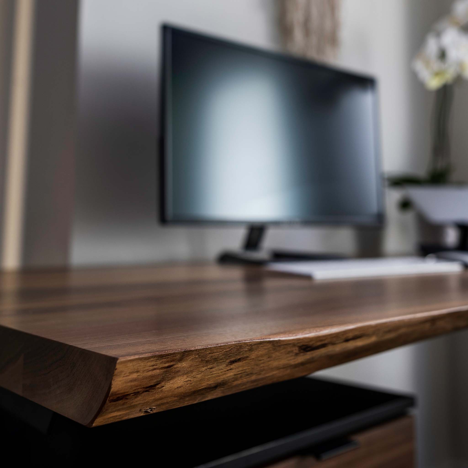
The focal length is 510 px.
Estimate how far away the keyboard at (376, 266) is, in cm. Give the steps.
Endpoints: (277, 271), (461, 264)
Actual size ≈ 30.6 cm
Size in the image = √((461 − 277)² + (271 − 264)²) = 184 px
Depth = focal length × actual size ÷ size in the image = 510 × 30.6 ÷ 184 = 84.8 cm
